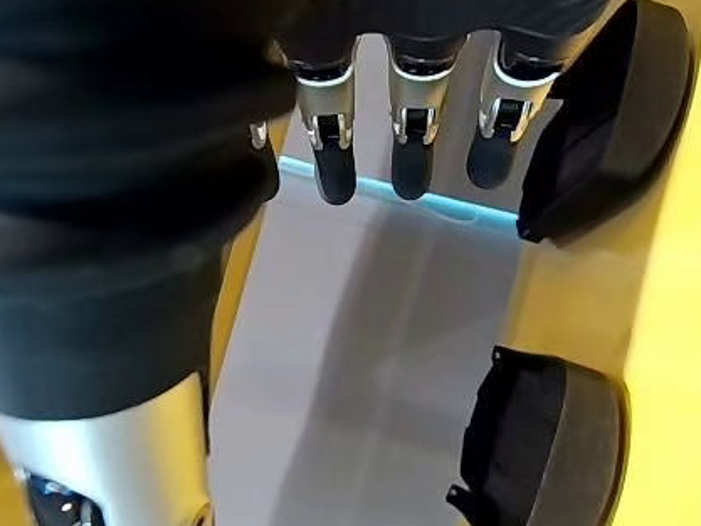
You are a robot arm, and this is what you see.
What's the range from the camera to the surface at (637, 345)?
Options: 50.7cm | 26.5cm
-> 26.5cm
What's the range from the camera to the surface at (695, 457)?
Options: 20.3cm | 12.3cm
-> 20.3cm
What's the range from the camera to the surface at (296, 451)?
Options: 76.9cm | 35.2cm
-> 76.9cm
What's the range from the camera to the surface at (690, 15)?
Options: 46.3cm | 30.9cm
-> 30.9cm
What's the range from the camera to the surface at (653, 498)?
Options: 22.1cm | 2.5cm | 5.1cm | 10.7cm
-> 22.1cm
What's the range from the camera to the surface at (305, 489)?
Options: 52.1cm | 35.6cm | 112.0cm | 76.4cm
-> 76.4cm
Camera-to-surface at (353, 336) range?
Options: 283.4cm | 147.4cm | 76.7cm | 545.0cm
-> 76.7cm
